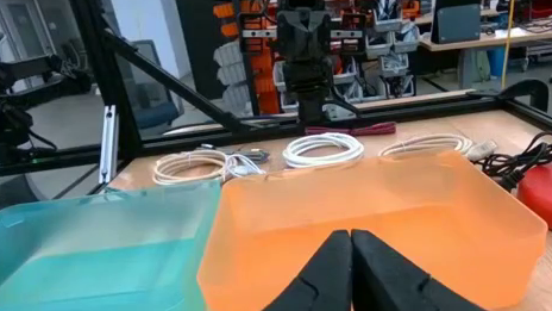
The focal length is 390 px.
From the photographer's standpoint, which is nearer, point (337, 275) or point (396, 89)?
point (337, 275)

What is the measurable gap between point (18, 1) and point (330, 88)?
16.771ft

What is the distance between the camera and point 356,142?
627 mm

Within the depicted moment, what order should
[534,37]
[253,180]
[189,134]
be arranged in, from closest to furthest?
[253,180] < [189,134] < [534,37]

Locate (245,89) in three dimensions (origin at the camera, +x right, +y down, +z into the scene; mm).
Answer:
(-224, -495, 3016)

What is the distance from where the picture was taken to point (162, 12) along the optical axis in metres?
4.415

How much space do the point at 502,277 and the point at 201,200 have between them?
0.317 meters

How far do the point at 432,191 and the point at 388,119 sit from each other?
1.069ft

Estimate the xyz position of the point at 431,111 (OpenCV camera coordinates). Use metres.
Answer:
(0.300, -0.085, 0.727)

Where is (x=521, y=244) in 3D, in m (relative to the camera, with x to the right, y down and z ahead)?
(0.173, 0.063, 0.253)

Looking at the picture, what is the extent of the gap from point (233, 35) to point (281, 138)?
2.272 metres

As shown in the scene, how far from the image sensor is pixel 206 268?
0.976 ft

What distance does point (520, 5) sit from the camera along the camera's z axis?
10.827 feet

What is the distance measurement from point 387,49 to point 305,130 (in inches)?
66.92

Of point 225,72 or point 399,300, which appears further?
point 225,72

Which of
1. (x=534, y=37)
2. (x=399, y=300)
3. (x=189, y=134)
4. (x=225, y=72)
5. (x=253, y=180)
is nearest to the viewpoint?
(x=399, y=300)

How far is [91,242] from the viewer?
1.572 ft

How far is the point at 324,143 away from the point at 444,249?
1.149ft

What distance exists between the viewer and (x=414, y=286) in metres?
0.067

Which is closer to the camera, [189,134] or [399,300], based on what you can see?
[399,300]

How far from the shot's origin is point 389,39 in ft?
7.309

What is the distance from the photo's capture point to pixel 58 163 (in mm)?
818

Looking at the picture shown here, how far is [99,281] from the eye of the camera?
410 mm
